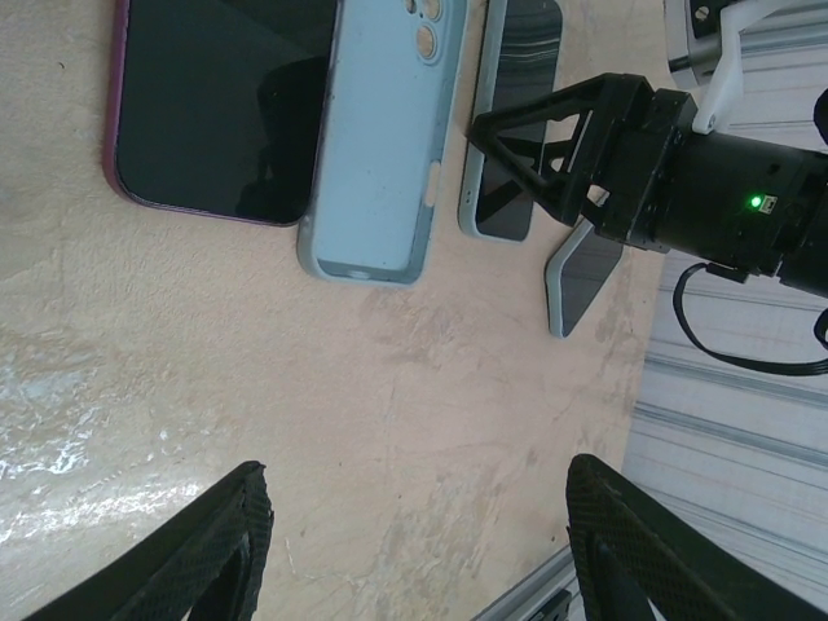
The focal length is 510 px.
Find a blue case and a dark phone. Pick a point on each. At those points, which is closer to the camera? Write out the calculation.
Blue case: at (381, 131), depth ~ 22.2 cm
Dark phone: at (212, 104), depth ~ 15.9 cm
Depths: 15.9 < 22.2
Closer to the camera: dark phone
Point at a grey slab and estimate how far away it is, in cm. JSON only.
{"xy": [580, 278], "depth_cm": 41.4}
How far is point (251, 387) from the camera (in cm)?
19.7
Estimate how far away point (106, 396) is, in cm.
15.6
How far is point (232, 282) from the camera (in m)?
0.183
